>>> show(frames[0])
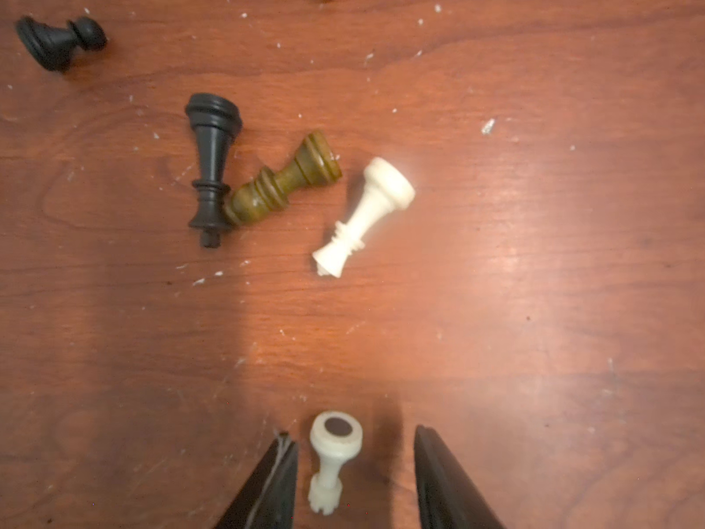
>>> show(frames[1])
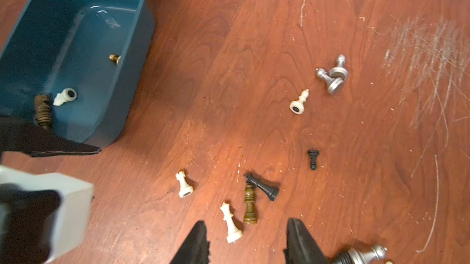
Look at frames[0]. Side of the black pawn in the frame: left.
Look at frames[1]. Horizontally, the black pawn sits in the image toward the right.
